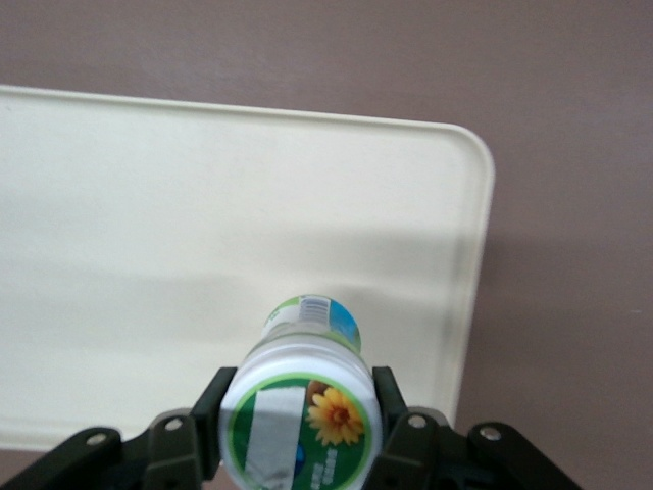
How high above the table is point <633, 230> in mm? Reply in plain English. It's 0 millimeters up.
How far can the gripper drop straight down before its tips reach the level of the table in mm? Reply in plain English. The tips are 138 millimeters up.
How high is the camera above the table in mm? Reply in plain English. It's 279 millimeters up.
